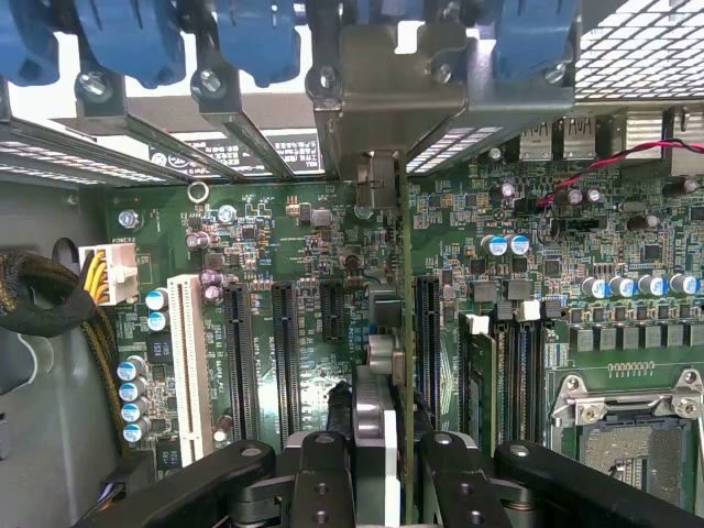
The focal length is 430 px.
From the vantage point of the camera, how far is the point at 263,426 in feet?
0.630

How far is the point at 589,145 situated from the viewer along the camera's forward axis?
17.1cm

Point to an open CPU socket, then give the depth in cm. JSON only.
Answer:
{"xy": [633, 424], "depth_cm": 19.7}

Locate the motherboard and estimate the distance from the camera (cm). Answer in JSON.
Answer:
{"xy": [286, 238], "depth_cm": 18.6}

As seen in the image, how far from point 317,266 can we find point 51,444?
11.9cm

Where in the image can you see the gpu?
(402, 285)

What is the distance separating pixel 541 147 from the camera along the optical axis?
17.1 cm

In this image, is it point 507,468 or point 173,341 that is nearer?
point 507,468

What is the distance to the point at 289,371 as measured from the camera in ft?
0.624

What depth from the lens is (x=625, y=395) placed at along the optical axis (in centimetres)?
19.5

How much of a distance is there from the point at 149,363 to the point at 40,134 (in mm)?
123

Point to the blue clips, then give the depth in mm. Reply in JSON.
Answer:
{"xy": [253, 37], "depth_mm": 65}

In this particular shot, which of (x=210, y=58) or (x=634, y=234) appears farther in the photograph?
(x=634, y=234)

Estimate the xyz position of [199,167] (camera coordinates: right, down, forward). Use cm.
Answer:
(-5.2, -3.5, 14.9)

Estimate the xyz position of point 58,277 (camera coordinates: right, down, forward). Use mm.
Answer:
(-101, 3, 148)

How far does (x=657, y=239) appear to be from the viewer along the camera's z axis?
0.192 metres

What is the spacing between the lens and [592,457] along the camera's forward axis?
7.82 inches

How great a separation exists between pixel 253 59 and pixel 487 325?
139mm

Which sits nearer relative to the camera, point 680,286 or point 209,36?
point 209,36

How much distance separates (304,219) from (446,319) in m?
0.076

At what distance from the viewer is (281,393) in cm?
19.1
